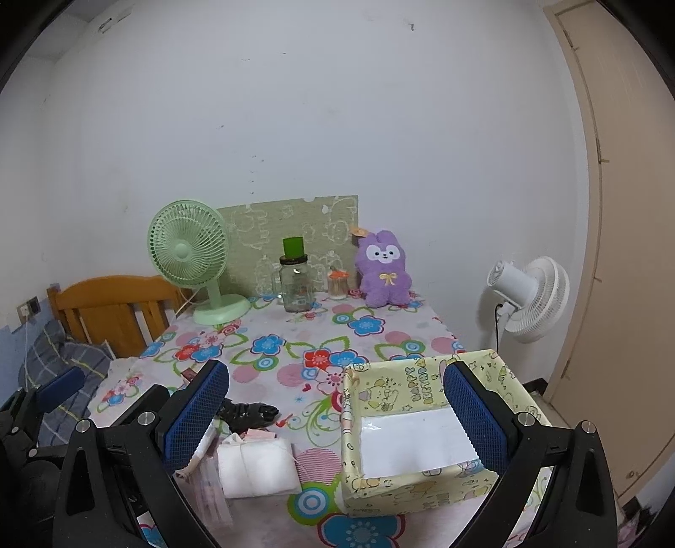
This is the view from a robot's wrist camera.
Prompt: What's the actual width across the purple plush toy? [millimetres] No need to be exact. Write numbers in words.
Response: One hundred nineteen millimetres.

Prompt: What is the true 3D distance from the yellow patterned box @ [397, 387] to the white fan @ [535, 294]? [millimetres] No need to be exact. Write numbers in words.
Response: Six hundred twenty-seven millimetres.

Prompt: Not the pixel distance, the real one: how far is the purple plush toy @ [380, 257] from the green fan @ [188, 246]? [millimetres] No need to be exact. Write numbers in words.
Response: Four hundred seventy-two millimetres.

